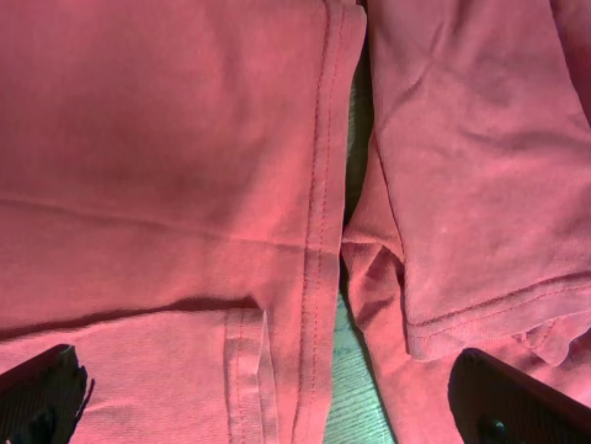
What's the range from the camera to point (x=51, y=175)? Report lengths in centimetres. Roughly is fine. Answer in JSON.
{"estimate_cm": 15}
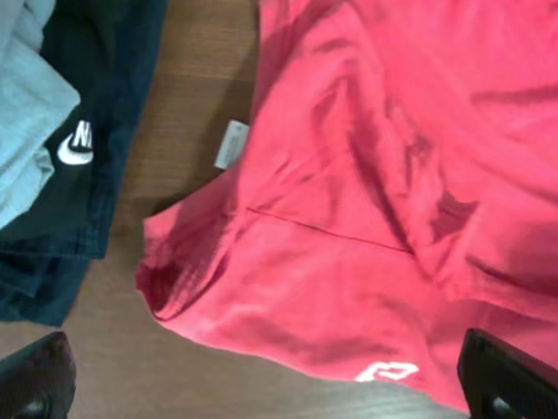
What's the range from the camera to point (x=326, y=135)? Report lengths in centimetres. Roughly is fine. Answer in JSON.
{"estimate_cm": 28}
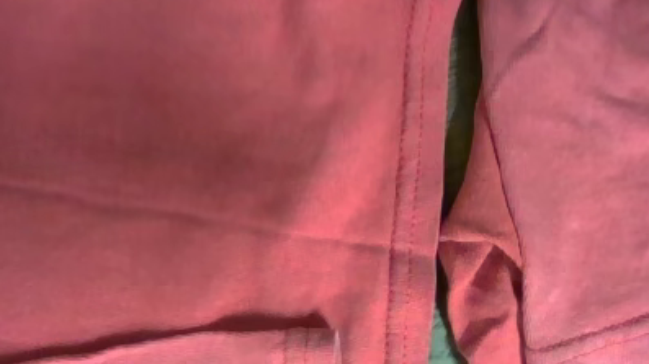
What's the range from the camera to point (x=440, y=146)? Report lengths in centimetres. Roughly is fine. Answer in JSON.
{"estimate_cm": 17}
